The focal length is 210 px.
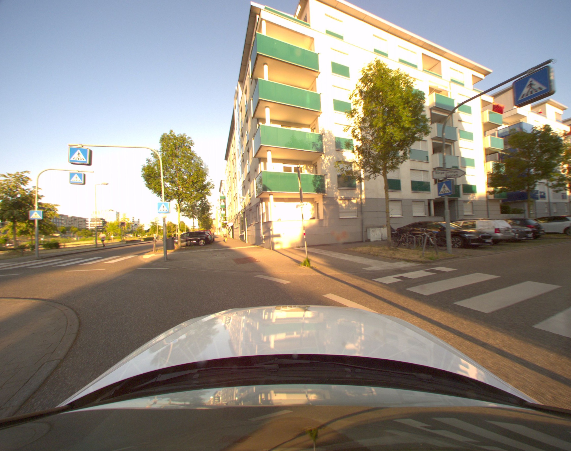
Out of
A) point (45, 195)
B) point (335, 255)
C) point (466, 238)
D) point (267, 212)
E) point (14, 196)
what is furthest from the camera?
point (45, 195)

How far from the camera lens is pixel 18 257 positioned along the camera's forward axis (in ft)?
48.6

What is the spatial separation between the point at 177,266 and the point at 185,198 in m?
9.33

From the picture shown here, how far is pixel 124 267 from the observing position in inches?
385

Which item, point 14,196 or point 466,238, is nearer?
point 466,238

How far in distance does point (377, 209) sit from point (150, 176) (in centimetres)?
1714

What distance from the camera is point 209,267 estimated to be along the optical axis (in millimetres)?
8827

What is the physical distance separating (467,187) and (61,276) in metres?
30.8

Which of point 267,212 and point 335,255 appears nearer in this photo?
point 335,255

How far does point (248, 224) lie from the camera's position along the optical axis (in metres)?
21.7

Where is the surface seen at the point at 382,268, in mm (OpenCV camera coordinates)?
(3069, 1437, 7071)

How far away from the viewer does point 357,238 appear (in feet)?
52.6

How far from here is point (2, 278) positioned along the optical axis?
25.7 ft

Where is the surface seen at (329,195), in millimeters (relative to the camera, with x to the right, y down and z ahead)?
(2875, -2024, 15213)

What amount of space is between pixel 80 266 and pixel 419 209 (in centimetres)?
2379

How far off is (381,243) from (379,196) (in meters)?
4.95

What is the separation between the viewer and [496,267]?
21.5ft

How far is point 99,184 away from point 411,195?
33000mm

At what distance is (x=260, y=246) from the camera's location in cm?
1605

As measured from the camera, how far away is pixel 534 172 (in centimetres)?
1717

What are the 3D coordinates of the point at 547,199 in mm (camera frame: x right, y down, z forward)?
(35644, -3345, 29508)

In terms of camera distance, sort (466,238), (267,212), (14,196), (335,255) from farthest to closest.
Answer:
(14,196)
(267,212)
(466,238)
(335,255)
